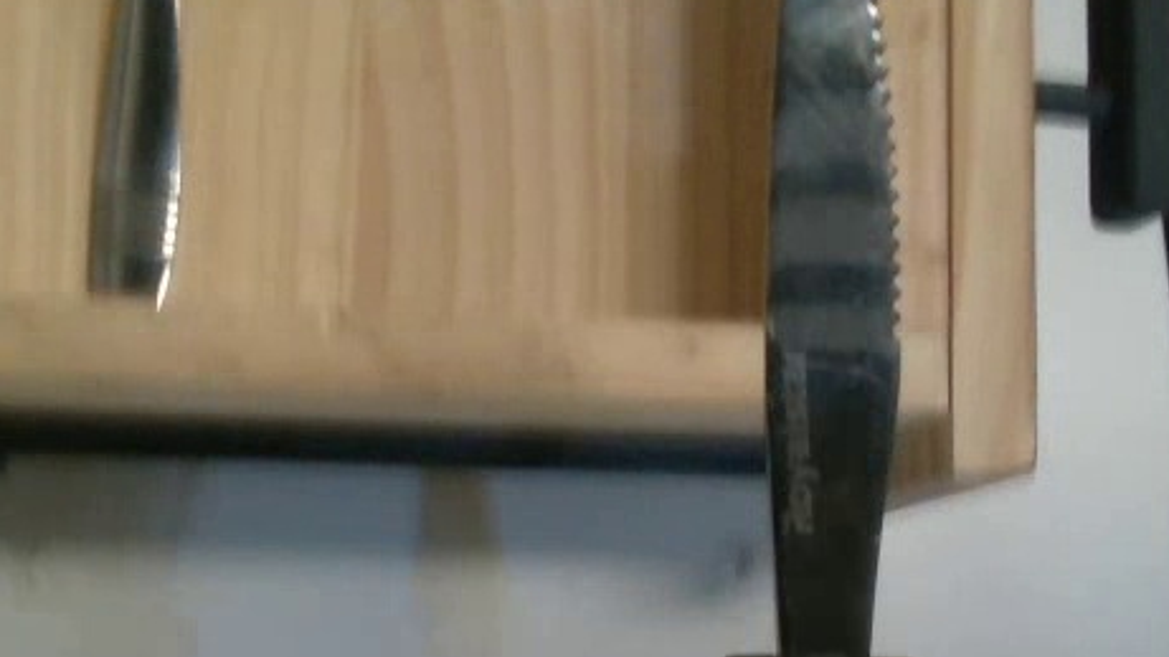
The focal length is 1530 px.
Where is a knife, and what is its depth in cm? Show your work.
Pixel: (833, 214)
Endpoints: (767, 315), (893, 315)
Apparent span = 893 - 767 = 126 px
Physical span ≈ 1.4 cm
Depth = focal length * physical span / apparent span = 1530 * 1.4 / 126 = 17.0 cm
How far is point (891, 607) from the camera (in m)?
0.39
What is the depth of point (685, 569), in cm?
38.6
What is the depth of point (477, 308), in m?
0.38
